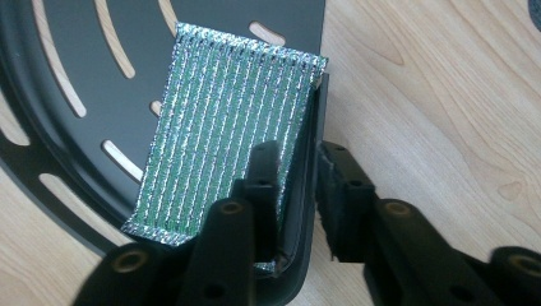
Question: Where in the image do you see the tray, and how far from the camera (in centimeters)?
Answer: (78, 52), 18cm

